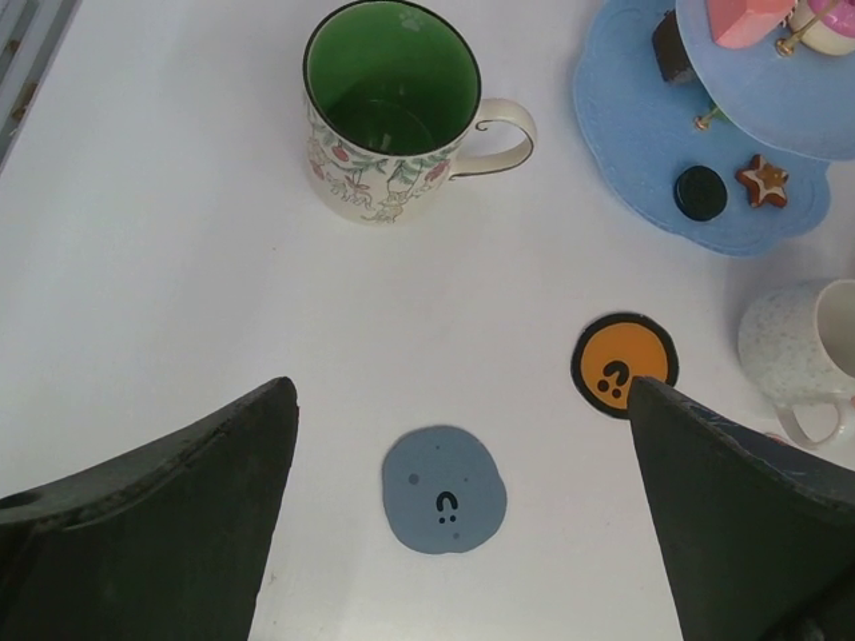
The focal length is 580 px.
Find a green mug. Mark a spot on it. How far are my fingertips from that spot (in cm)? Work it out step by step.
Where the fingertips would meet: at (463, 391), depth ≈ 14.9 cm
Green mug: at (397, 106), depth ≈ 42.1 cm
Forward = object depth - fingertip depth = 42.1 - 14.9 = 27.2 cm
Right of the fingertips ≈ -5.1 cm
Down from the fingertips ≈ -17.7 cm
Total distance = √(forward² + right² + down²) = √(27.2² + (-5.1)² + (-17.7)²) = 32.9 cm
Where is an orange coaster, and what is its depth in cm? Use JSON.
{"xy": [625, 347], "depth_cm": 44.7}
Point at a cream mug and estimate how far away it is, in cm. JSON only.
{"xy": [802, 314], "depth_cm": 40.2}
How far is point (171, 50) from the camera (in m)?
0.407
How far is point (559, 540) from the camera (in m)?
0.404
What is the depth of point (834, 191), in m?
0.537
